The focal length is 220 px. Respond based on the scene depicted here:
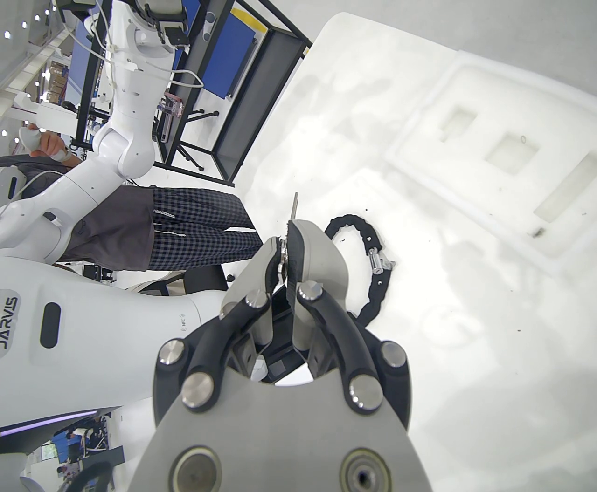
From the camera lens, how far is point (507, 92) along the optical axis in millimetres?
290

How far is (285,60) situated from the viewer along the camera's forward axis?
104.3 cm

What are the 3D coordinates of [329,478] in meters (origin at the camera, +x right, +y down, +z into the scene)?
(0.008, 0.050, 0.043)

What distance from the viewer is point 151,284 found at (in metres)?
1.480

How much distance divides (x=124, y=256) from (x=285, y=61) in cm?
111.3

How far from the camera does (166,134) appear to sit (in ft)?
3.727

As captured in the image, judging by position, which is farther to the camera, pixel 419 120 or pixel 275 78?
pixel 275 78

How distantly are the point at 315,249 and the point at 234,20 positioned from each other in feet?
8.224

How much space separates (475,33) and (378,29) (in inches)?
29.35

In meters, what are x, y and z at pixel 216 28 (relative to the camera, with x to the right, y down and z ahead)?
(-0.272, -0.776, 0.778)

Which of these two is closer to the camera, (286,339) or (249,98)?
(286,339)

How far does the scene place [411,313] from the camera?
0.398 m

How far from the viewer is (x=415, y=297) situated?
394 millimetres

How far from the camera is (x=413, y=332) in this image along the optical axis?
1.287 feet

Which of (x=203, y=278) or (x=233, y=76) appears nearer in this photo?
(x=203, y=278)

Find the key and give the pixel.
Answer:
(295, 205)

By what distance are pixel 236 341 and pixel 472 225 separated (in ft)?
1.364

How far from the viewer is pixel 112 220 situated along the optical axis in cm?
75.2
